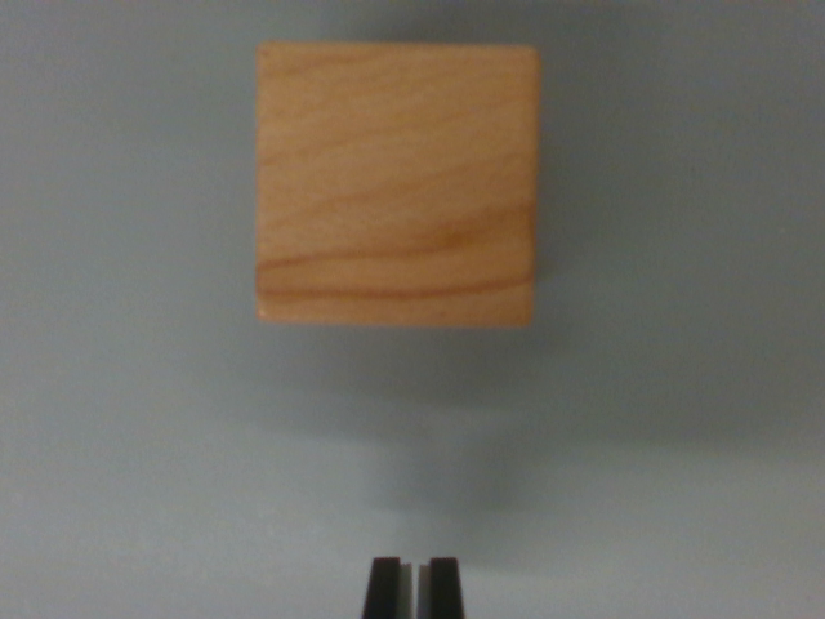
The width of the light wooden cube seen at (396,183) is 4.3 cm.
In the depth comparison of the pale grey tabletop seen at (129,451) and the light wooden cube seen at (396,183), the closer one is the light wooden cube.
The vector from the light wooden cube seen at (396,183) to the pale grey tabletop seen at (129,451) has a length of 9.0 cm.
